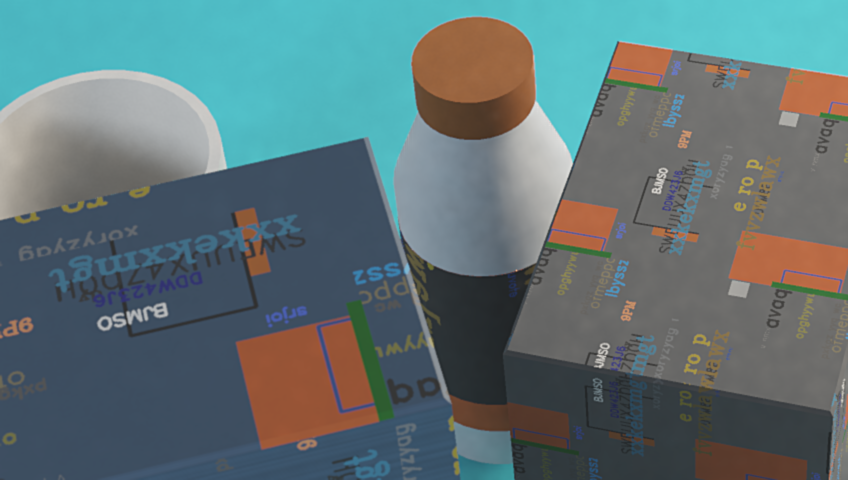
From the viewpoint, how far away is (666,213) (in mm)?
531

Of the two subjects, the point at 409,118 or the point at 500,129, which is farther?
the point at 409,118

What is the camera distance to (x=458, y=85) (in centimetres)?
60.3

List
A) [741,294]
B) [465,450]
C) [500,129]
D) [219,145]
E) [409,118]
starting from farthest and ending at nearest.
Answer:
1. [409,118]
2. [465,450]
3. [219,145]
4. [500,129]
5. [741,294]

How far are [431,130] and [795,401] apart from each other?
0.501ft

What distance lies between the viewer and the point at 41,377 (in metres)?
0.343

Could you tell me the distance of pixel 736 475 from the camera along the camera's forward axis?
0.517 meters

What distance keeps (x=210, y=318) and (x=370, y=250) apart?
25 mm

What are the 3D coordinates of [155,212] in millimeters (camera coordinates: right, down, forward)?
(-39, -4, 362)

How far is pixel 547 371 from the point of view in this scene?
0.510 meters

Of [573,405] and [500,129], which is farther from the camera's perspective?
[500,129]

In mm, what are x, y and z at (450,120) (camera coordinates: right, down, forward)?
(6, -29, 605)

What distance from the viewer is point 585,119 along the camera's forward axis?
77.9 cm

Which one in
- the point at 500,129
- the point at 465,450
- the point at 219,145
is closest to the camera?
the point at 500,129

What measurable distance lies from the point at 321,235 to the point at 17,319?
0.044m

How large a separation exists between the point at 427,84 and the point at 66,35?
0.827 feet

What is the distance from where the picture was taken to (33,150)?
680 mm

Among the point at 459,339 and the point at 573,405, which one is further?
the point at 459,339

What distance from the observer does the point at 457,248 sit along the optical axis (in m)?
0.627

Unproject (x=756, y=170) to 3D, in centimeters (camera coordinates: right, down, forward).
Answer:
(7.2, -1.5, 53.7)

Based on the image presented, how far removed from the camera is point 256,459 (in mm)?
334

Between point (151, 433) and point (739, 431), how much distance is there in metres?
0.198

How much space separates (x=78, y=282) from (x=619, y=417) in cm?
18.5
